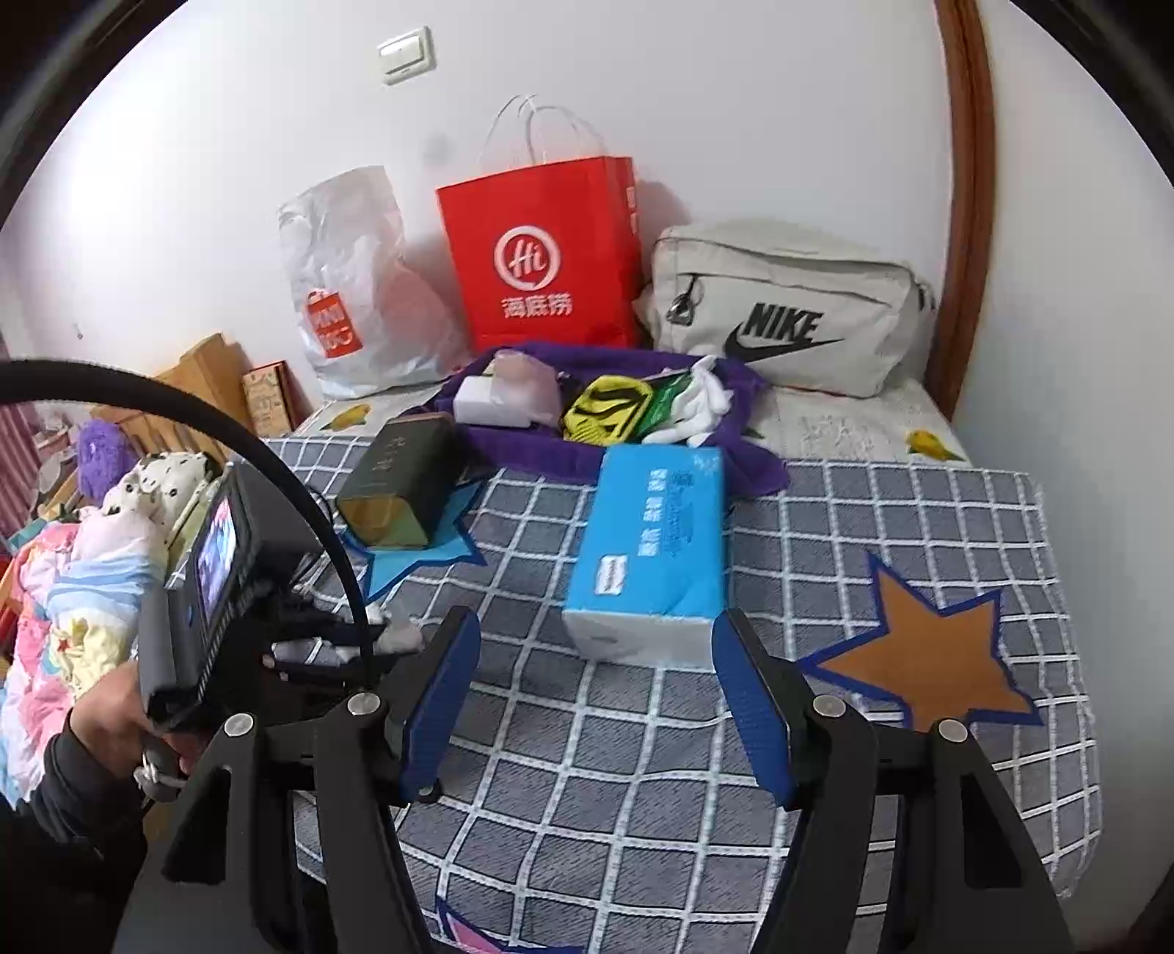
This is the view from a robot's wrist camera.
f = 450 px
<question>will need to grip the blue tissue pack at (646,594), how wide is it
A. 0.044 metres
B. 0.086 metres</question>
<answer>B.</answer>
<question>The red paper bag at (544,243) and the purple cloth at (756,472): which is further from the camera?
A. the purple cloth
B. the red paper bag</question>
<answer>B.</answer>
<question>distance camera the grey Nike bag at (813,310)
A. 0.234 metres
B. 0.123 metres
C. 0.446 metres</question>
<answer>C.</answer>
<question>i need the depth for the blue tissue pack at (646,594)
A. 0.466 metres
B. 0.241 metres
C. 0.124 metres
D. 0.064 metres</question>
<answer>B.</answer>
